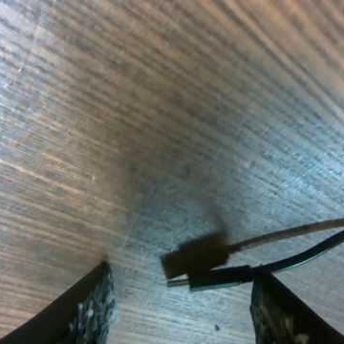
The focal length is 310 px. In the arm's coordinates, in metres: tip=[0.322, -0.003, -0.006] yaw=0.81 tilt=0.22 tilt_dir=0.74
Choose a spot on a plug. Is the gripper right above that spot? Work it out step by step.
Plug: at (210, 278)
Spot straight below the gripper: (178, 264)
Error right in the image ≈ 0.010 m
Error up in the image ≈ -0.004 m
Image right, in the arm's axes = (cos(yaw), sin(yaw)) = (cos(0.81), sin(0.81)) = (0.689, 0.724)
Image up, in the arm's axes = (-sin(yaw), cos(yaw)) = (-0.724, 0.689)
Move = error right × image right + error up × image up = 0.010 × (0.689, 0.724) + (-0.004) × (-0.724, 0.689) = (0.010, 0.004) m
New position = tip + move = (0.322, -0.003) + (0.010, 0.004) = (0.332, 0.001) m
Distance to move = √(0.010² + 0.004²) = 0.011 m
Lined up (within 0.02 m)? 0.011 < 0.02, so yes
